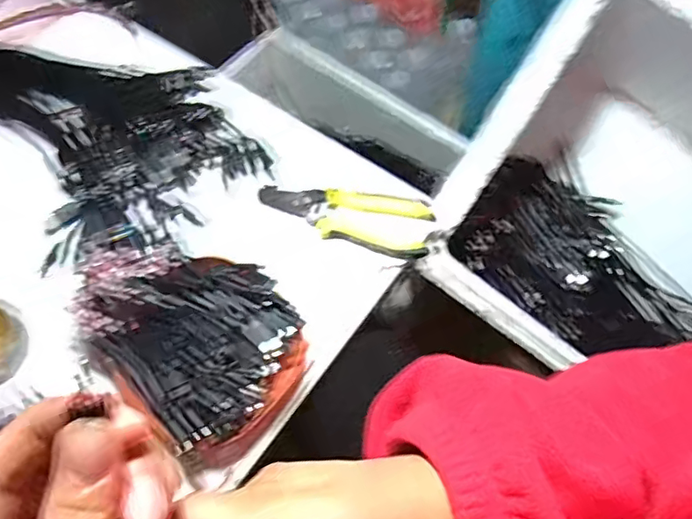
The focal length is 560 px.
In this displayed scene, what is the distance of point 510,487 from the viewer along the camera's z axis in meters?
0.229

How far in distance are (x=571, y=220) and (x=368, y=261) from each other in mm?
276

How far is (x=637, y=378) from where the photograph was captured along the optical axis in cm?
30.2

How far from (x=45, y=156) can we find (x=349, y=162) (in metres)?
0.306

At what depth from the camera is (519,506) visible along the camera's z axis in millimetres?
227

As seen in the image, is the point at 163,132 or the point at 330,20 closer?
the point at 163,132

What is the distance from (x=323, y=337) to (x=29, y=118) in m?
0.387

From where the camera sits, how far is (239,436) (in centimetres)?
40.5

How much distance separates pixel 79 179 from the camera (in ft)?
1.765

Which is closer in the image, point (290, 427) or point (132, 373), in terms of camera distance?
point (132, 373)

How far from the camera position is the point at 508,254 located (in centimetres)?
59.6

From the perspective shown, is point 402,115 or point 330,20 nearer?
point 402,115

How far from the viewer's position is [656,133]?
70.4cm

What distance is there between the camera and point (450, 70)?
3.459 feet

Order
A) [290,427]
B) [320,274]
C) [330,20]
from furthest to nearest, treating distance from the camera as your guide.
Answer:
[330,20] → [290,427] → [320,274]

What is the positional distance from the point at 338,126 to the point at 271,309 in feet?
2.343

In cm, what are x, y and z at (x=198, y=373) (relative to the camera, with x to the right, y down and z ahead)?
(-10.3, 8.0, 39.2)

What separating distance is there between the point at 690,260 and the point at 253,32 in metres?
0.785

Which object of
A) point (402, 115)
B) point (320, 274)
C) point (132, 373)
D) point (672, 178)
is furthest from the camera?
point (402, 115)

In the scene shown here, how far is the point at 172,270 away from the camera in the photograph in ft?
1.441

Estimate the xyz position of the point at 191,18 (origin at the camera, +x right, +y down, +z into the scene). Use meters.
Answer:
(-0.244, -0.379, 0.873)

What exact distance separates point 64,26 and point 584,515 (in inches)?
26.46

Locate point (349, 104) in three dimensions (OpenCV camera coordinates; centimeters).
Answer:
(0.8, -29.1, 104.3)
